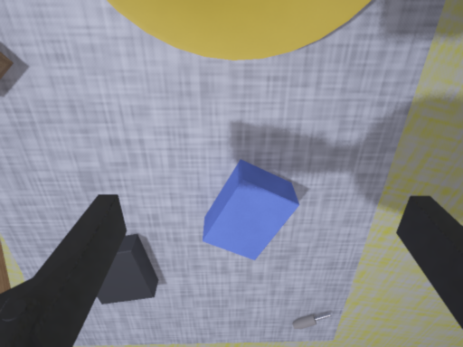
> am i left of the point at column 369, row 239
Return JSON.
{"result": true}
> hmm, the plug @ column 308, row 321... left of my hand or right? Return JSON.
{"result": "right"}
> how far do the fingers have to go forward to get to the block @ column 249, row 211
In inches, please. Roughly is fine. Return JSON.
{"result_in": 3}
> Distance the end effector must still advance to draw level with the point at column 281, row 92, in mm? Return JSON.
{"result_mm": 108}
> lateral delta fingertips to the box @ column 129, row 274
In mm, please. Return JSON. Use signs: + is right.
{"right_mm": -97}
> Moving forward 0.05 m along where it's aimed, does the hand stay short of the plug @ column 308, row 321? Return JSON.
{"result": true}
